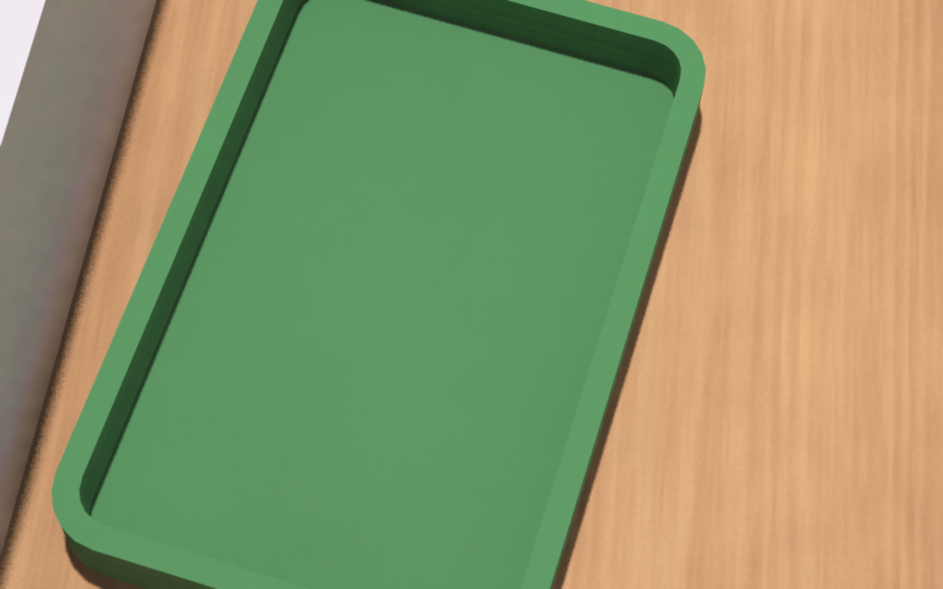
**Question:** Find the depth of point (644,481). I need it in centimeters. Number only.
**Answer:** 42.0

**Question:** 100 centimeters — is point (71,291) closer than that to the camera? Return a boolean.
**Answer:** true

**Question:** Work out how far point (176,362) is from the camera's viewpoint. I need it in centimeters. Number only.
**Answer:** 42.6

**Question:** So which is further, point (3,58) or point (399,226)?
**Answer:** point (399,226)

**Question:** Range to point (121,113) (centimeters)? Number only.
**Answer:** 45.3

**Question:** the camera and point (814,359) less than 70 centimeters apart? Return a boolean.
**Answer:** true

